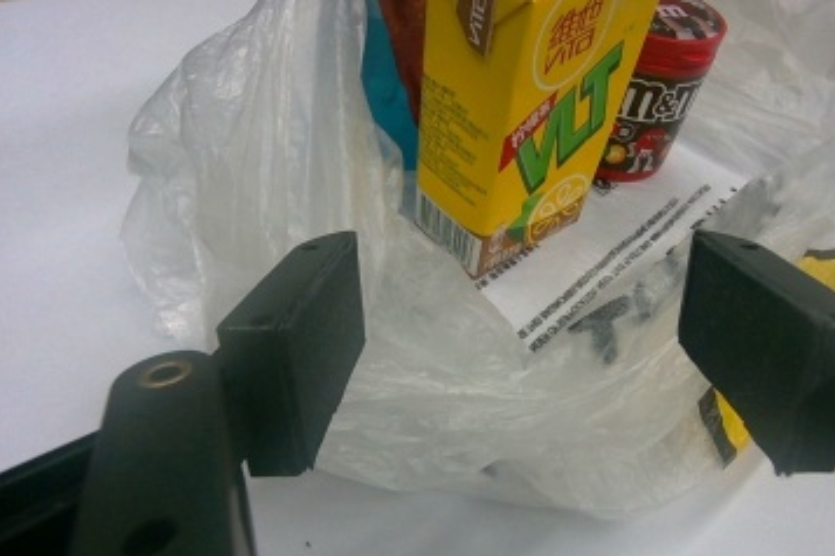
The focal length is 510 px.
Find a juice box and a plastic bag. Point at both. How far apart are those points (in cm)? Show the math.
Juice box: at (527, 59), depth: about 13.8 cm
Plastic bag: at (562, 426), depth: about 12.4 cm
Difference in the image plane: about 9.7 cm
Depth difference = 13.8 - 12.4 = 1.4 cm
Distance = sqrt(difference in the image plane^2 + depth difference^2) = sqrt(9.7^2 + 1.4^2) = 9.8 cm
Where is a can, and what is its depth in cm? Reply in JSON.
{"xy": [686, 31], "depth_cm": 20.6}
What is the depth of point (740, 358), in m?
0.09
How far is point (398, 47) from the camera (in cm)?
19.4
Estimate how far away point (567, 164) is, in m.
0.19
